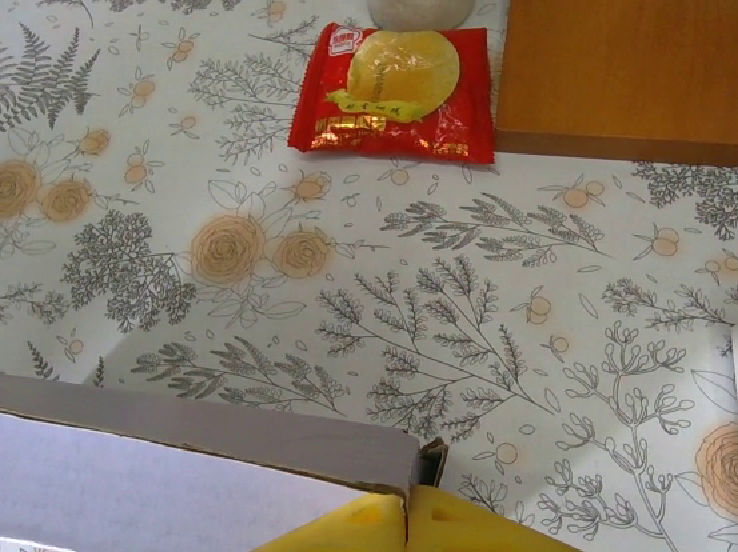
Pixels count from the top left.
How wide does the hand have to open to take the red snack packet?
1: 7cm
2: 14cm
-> 1
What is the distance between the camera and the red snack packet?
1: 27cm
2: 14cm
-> 1
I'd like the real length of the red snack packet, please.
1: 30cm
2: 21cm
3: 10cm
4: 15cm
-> 3
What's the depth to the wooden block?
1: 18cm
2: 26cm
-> 2
